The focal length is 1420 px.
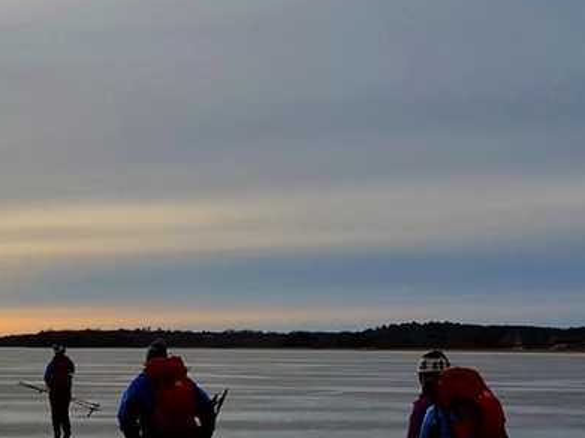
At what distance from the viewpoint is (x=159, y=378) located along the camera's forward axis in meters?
11.5

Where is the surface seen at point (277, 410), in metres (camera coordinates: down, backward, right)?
(5.47, -40.42, -0.44)

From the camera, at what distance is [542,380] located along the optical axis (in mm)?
76041

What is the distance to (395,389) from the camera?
5907 centimetres

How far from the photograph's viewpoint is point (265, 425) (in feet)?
107

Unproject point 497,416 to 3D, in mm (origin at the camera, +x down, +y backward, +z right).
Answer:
(1320, -9598, 1352)

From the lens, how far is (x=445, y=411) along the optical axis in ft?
31.5

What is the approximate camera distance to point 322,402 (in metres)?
45.8

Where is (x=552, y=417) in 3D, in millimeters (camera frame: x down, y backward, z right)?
(5165, -37400, 6668)

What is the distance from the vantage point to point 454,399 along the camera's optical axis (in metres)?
9.60

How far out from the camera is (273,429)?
31.0m

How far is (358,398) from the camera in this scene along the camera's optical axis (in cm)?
4952
